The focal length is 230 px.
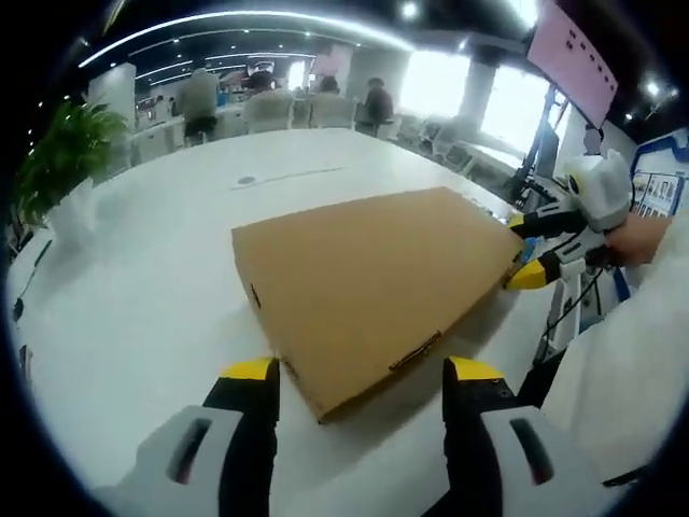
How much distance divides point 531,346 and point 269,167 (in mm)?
635

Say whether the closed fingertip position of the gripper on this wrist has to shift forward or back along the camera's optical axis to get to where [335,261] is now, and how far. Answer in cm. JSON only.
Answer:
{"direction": "forward", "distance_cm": 2.9}

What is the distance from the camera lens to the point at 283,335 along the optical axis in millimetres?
108

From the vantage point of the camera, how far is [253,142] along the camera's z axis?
0.698m

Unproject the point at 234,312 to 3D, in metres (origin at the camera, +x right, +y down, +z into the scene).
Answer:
(-0.126, 0.052, 0.207)

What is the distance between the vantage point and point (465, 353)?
0.689 ft

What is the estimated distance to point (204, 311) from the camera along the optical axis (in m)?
0.198

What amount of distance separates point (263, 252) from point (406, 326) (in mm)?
106

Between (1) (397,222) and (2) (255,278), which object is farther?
(1) (397,222)

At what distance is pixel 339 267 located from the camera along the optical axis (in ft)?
0.492

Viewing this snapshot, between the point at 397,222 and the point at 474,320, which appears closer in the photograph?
the point at 397,222

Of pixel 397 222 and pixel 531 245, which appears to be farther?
pixel 531 245

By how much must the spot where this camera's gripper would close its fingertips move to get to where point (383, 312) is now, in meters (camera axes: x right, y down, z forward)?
(0.019, -0.021, 0.005)

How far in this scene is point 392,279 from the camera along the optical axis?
0.150 meters

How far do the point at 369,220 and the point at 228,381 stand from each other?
16.6 centimetres

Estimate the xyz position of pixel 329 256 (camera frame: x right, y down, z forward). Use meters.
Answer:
(-0.018, -0.003, 0.156)

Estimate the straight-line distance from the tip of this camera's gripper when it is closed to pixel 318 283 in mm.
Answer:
44

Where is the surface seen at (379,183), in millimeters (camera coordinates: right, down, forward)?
(54, -181, 504)

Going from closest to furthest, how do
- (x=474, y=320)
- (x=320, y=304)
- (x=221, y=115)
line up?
1. (x=320, y=304)
2. (x=474, y=320)
3. (x=221, y=115)

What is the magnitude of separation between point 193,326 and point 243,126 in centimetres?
247.7

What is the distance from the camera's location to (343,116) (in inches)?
101.45

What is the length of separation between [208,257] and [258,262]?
17.2cm

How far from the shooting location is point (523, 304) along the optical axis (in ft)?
0.912

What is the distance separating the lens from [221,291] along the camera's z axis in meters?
0.223

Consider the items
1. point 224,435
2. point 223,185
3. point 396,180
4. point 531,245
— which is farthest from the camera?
point 396,180

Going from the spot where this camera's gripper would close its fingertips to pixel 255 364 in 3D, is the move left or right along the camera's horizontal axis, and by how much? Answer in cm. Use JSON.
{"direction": "left", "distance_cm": 4.6}

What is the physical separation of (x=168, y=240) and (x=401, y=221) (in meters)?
0.339
